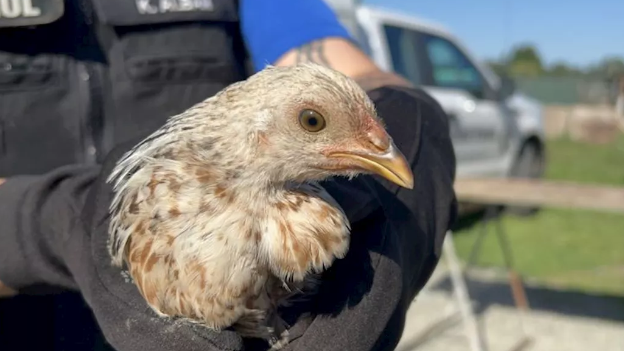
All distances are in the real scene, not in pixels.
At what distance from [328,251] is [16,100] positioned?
3.24 feet

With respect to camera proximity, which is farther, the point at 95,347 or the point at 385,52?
the point at 385,52

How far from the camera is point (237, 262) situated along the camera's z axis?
4.42 feet

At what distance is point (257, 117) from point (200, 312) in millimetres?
395

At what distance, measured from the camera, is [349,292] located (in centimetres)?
149

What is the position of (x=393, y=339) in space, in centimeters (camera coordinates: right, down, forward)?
(18, 36, 158)

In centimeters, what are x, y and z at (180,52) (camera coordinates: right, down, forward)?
(-37, -35, 206)

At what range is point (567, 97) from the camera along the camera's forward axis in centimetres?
3250

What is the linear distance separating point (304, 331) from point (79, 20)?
107 centimetres

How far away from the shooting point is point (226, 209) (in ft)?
4.56

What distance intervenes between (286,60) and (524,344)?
4.48 m

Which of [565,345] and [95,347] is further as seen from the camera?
[565,345]

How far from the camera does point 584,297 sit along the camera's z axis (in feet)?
22.4

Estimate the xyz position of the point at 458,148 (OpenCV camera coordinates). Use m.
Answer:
(1.80, -0.33, 8.87)

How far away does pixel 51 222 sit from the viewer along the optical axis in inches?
60.6

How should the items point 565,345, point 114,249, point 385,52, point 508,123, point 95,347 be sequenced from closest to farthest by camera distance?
point 114,249, point 95,347, point 565,345, point 385,52, point 508,123

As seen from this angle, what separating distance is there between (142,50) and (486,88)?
8.10 m

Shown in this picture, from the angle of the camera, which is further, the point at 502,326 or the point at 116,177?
the point at 502,326

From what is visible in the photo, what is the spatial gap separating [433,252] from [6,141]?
1.12 metres

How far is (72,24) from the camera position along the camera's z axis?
1.96m

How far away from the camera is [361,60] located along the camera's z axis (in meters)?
2.13

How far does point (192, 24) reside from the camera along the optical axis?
2077mm

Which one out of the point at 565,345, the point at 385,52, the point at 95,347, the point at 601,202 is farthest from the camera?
the point at 385,52
